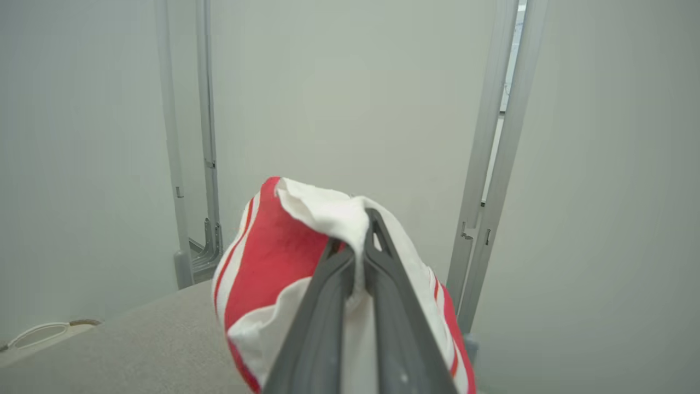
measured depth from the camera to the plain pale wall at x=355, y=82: 61.6 cm.
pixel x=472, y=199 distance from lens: 54.3 cm.
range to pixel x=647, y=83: 36.9 cm.
